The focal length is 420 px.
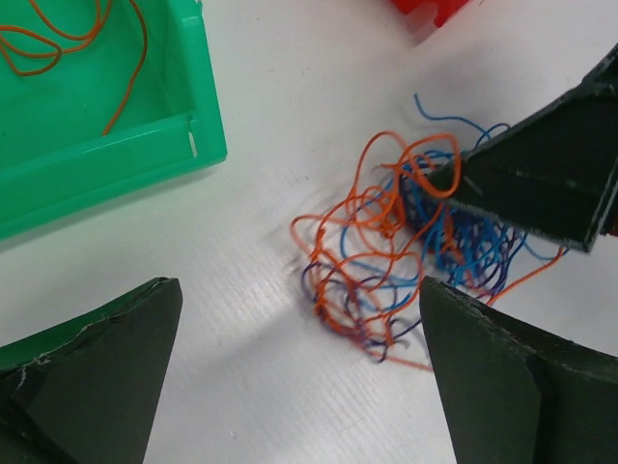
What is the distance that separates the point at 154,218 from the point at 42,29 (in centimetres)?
11.4

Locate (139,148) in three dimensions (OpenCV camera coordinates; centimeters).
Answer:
(-7.4, -3.6, 18.1)

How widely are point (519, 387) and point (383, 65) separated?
239 millimetres

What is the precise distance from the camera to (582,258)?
295 millimetres

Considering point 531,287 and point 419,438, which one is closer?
point 419,438

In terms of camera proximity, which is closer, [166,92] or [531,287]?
[166,92]

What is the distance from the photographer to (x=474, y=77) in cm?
29.7

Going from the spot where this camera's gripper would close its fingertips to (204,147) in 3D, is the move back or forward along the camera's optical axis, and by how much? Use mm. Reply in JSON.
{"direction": "forward", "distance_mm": 44}

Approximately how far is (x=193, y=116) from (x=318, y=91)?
0.100m

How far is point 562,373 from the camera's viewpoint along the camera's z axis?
0.068 metres

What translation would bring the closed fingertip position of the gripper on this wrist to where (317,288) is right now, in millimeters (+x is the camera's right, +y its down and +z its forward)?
(8, 12, 84)

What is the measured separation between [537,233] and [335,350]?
0.117 m

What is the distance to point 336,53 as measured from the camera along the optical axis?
26.6cm

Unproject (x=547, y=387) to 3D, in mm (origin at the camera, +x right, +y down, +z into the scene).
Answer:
(41, 27, 72)

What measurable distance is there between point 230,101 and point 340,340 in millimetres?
148

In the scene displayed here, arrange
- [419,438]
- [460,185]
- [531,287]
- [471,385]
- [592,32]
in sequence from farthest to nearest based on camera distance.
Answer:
[592,32] > [531,287] > [419,438] > [460,185] > [471,385]

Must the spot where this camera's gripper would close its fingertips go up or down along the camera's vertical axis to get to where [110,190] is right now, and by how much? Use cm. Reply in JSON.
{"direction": "up", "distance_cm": 3.8}

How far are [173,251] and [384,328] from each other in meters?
0.125

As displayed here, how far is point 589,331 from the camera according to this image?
28.5cm

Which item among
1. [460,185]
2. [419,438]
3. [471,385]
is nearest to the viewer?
[471,385]

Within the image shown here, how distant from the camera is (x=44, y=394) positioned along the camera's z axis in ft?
0.237

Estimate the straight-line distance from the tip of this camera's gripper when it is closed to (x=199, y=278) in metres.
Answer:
0.085

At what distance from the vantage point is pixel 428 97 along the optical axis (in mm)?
281

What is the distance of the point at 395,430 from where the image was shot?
0.232 m

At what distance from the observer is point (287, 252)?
232 millimetres

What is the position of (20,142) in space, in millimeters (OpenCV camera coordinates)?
(-142, -44, 202)

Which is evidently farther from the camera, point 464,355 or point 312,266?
point 312,266
